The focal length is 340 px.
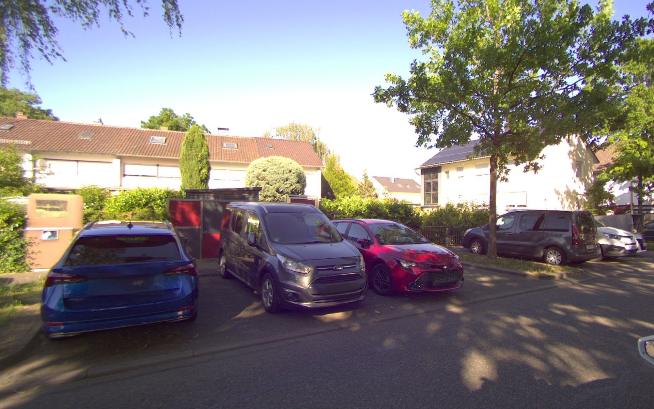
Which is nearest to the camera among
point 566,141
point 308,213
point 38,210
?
point 308,213

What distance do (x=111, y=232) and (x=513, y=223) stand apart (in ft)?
39.1

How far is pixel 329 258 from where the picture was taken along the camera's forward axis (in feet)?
17.7

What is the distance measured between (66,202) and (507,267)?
1181 centimetres

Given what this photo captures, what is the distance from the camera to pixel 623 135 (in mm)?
17521

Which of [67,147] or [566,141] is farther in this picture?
[566,141]

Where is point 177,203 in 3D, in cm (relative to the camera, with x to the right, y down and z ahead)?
(-450, -10, 995)

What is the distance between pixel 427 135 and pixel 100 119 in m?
28.2

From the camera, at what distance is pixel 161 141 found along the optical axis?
26350 mm

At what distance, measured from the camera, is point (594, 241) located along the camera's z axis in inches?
439

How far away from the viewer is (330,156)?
35744 millimetres

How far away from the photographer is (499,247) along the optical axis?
12.1 metres

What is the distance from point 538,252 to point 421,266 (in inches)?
281

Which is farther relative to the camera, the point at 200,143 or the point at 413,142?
the point at 200,143

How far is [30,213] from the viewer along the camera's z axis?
8.27 m

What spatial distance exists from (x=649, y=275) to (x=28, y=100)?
182 ft

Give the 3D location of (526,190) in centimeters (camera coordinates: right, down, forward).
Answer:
(1558, -124, 2651)

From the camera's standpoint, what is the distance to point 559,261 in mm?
10419

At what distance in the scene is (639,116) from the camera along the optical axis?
16.6m

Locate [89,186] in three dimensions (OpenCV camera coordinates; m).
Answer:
(-11.57, -0.94, 16.17)

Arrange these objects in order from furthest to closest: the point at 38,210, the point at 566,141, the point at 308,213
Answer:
the point at 566,141 > the point at 38,210 > the point at 308,213

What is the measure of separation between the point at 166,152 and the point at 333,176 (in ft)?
50.6

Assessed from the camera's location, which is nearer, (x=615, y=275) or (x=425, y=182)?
(x=615, y=275)
